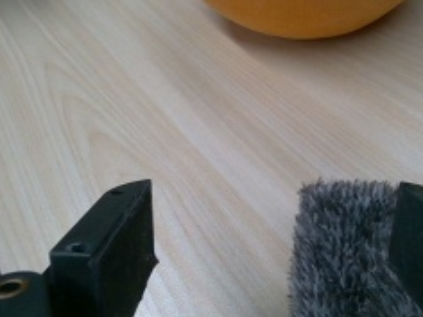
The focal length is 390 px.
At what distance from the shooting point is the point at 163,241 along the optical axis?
16.3cm

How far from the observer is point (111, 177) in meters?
0.191

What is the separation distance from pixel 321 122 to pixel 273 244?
2.45 inches

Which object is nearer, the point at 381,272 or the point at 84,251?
the point at 84,251

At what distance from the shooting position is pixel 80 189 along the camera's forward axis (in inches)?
7.60

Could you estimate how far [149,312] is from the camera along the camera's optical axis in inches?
5.77

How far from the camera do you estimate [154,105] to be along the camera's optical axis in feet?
0.698

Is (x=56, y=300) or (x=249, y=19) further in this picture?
(x=249, y=19)

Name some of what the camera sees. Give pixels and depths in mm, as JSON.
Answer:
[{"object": "grey fuzzy cloth", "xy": [356, 303], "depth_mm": 114}]

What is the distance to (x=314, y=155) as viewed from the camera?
0.546 feet

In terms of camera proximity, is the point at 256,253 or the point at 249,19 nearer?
the point at 256,253

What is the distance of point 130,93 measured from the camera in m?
0.224

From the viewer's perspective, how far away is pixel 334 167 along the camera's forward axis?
0.526ft

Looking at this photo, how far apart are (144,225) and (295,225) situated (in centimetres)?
7.7

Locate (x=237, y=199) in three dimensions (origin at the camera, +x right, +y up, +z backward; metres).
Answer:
(0.011, -0.018, -0.165)

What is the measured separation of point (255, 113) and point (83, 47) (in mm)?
139

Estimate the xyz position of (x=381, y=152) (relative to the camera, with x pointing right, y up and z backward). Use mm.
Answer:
(71, 2, -158)

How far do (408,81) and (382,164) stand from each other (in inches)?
1.86
